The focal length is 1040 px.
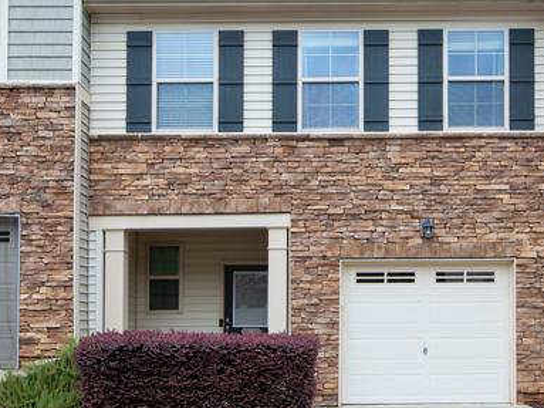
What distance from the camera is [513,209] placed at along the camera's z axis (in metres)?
14.0

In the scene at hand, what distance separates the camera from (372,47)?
14.2 metres

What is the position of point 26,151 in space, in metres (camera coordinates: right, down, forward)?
(-3.18, -0.69, 13.57)

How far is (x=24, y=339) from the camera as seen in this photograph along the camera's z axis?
1351 centimetres

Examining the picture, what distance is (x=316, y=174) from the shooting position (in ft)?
46.2

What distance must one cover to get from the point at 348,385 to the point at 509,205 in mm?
3260

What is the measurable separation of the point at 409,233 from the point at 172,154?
339 centimetres

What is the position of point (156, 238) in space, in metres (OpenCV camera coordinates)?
(-1.79, 0.52, 16.32)

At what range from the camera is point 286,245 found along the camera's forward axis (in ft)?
46.2

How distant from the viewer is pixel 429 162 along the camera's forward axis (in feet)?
46.0

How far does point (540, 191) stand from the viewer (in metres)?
14.0

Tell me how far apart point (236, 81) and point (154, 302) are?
13.3ft

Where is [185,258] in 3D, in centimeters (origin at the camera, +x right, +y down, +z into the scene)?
(-134, 83, 1631)

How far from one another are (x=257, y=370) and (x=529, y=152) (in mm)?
5346

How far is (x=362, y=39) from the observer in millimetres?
14183

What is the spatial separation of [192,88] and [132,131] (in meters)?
1.00

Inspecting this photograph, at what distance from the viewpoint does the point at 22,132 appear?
13545 mm

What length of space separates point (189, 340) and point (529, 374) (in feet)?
16.9
